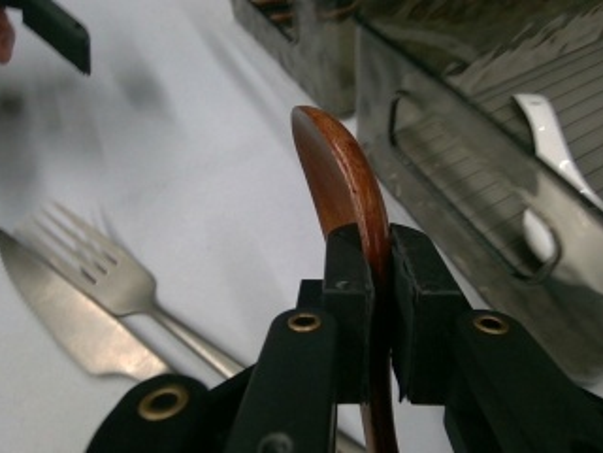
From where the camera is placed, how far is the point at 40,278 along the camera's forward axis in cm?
19.5

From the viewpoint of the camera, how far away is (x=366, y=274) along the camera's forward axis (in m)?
0.078

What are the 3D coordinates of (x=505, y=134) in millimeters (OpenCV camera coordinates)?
(59, -26, 114)

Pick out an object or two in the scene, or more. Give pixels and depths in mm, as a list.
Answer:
- reddish-brown wooden spoon [340,178]: 97 mm

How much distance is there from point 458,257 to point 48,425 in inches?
6.75

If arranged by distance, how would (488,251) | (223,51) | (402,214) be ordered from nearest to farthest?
(488,251) → (402,214) → (223,51)

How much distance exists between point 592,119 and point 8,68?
389mm

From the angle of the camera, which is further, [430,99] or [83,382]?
[83,382]

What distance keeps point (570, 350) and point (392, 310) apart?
0.086 m

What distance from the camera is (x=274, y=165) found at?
0.734ft

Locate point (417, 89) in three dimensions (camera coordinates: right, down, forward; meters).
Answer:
(0.041, -0.048, 0.142)

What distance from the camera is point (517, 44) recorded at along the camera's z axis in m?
0.232

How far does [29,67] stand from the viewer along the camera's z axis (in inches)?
12.23

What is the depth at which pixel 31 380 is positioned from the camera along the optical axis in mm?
170

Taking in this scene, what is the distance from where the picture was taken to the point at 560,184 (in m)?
0.102

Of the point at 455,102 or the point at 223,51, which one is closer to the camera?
the point at 455,102

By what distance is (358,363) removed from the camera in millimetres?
71

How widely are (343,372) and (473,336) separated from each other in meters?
0.023
